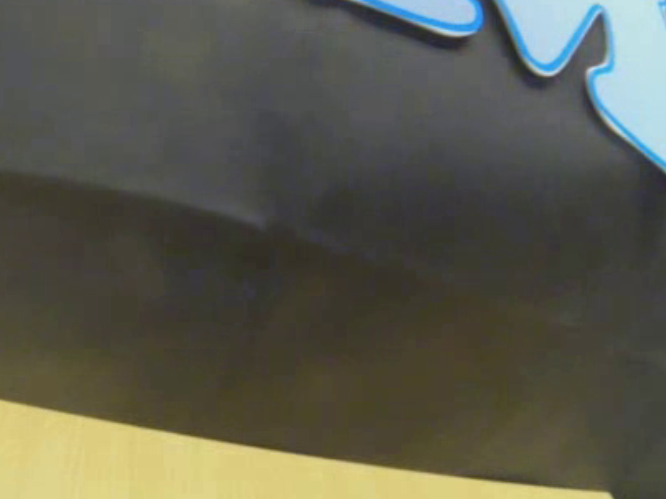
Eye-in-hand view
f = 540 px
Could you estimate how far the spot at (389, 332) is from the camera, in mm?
415 mm

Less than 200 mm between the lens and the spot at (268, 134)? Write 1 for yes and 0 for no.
0

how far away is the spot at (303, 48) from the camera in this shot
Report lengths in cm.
31.9 cm

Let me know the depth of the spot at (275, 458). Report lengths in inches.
16.1 in

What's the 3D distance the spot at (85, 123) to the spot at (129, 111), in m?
0.028 m

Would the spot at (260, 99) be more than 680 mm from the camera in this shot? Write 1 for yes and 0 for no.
0

